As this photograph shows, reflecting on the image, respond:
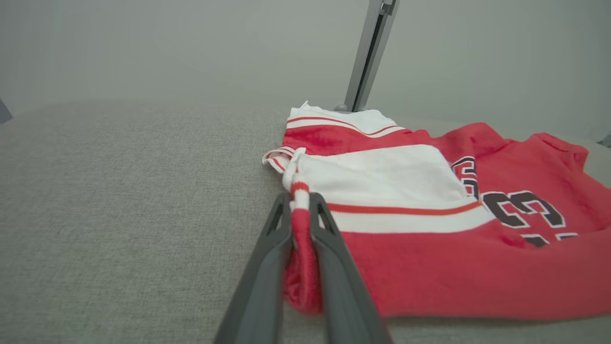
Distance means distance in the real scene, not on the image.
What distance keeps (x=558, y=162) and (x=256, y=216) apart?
1.144ft

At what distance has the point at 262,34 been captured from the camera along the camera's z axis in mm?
532

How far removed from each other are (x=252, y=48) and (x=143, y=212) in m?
0.51

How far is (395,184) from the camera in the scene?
0.18 meters

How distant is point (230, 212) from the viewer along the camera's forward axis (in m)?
0.18

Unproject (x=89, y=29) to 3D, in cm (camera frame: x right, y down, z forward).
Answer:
(-48.9, -34.5, 49.0)

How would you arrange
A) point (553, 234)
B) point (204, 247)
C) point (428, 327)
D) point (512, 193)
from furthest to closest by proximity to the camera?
point (512, 193) > point (553, 234) > point (204, 247) > point (428, 327)

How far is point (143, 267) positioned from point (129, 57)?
62.3 centimetres

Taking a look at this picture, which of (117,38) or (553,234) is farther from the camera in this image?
(117,38)

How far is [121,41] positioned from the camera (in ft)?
1.68

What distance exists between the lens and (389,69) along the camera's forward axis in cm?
60.9

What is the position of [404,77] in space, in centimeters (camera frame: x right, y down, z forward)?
(26.5, -28.5, 62.5)

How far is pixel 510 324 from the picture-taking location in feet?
0.44

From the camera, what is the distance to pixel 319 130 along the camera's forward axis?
248mm

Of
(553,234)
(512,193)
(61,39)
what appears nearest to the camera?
(553,234)

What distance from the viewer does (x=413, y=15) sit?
0.53 metres

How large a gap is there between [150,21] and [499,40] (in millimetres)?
846

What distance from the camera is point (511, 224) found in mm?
191

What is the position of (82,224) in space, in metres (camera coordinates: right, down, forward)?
(-0.155, 0.029, 0.155)

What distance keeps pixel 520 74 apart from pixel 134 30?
3.303ft

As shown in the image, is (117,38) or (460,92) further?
(460,92)

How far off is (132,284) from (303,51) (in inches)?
22.95

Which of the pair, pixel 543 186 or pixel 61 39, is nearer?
pixel 543 186
